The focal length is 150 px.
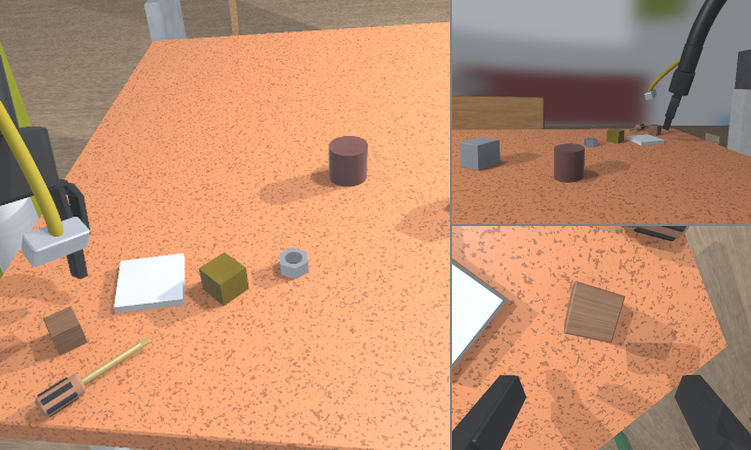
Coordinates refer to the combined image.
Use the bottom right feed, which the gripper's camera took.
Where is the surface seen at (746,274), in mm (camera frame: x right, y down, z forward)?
(1047, -458, 1088)

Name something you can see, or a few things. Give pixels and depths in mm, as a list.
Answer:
- cube (592,312): 93 mm

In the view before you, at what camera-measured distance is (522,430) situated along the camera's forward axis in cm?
14.1

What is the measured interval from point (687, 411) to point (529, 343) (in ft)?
0.388

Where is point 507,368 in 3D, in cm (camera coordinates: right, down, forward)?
(-7.6, 2.5, 12.2)

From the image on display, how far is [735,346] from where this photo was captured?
49.84 inches

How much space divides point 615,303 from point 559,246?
6.0cm

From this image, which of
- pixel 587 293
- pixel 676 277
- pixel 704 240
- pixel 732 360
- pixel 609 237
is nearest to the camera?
pixel 587 293

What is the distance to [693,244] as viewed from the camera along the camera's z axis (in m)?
0.933

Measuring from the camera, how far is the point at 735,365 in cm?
133.1

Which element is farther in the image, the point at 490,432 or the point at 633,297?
the point at 633,297

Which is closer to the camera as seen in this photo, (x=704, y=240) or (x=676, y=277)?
(x=676, y=277)

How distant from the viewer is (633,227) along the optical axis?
0.104 metres

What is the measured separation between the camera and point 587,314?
9.3 centimetres

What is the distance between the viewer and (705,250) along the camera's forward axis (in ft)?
3.156

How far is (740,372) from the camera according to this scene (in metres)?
1.372

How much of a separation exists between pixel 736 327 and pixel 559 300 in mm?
1567

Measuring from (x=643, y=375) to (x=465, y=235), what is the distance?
17.5 cm
